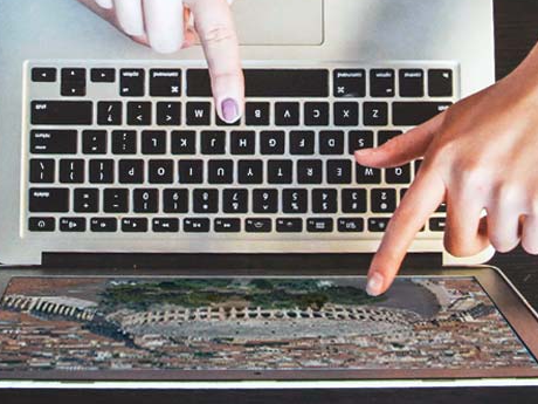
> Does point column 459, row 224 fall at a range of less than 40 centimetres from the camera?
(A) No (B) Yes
A
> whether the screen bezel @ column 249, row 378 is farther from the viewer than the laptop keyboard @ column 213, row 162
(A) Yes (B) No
B
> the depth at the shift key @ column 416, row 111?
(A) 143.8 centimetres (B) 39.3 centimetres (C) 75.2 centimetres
C
